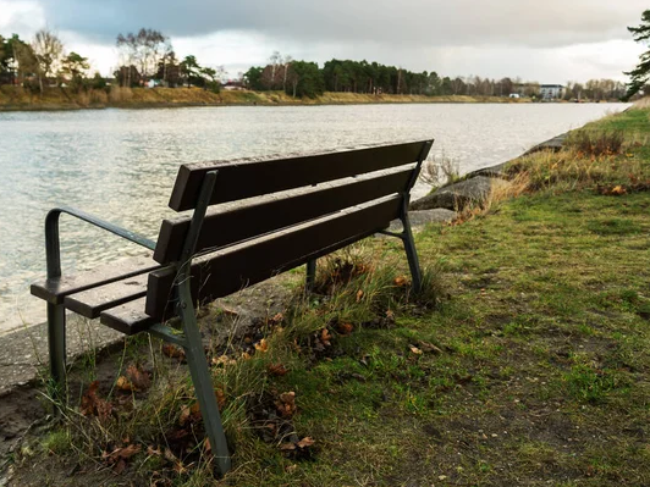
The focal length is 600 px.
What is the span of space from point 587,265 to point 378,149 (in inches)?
104

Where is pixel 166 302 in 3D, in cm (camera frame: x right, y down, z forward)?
(-60, 22, 225)

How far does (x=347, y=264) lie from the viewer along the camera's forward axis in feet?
14.4

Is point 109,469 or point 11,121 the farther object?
point 11,121

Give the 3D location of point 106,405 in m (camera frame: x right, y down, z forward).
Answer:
(-0.91, 0.68, 2.50)

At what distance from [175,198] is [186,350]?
0.59 m

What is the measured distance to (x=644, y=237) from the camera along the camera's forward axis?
5.94m

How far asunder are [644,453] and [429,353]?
1229 mm

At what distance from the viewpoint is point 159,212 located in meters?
10.6

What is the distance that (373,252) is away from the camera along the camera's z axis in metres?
4.95

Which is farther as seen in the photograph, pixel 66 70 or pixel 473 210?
pixel 66 70

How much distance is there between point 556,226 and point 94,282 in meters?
5.43

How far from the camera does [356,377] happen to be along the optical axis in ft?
10.3

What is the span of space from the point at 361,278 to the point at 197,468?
2135 millimetres

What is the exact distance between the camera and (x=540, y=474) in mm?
2375

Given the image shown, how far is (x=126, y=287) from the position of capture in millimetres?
2615

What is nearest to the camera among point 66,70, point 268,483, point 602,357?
point 268,483

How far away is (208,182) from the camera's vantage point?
2068 millimetres

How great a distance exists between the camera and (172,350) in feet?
10.9

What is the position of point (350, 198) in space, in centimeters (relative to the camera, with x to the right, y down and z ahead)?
(14, -25, 336)

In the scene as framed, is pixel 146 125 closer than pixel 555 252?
No

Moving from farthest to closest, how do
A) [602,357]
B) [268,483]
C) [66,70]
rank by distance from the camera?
1. [66,70]
2. [602,357]
3. [268,483]

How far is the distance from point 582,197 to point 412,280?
5004 millimetres
